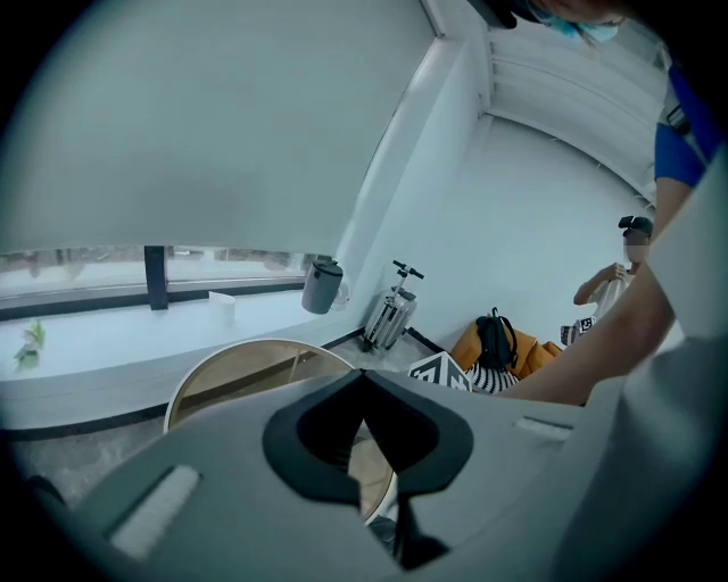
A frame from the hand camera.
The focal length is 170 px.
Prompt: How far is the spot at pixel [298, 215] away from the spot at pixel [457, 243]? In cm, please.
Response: 160.0 centimeters.

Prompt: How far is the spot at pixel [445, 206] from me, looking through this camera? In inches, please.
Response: 66.2 inches.

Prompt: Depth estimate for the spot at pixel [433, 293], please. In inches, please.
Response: 73.1 inches.

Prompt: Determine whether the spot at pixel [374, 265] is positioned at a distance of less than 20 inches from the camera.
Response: No.

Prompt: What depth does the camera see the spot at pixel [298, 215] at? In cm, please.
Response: 77.0 centimeters.

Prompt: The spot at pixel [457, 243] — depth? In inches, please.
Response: 65.9 inches.

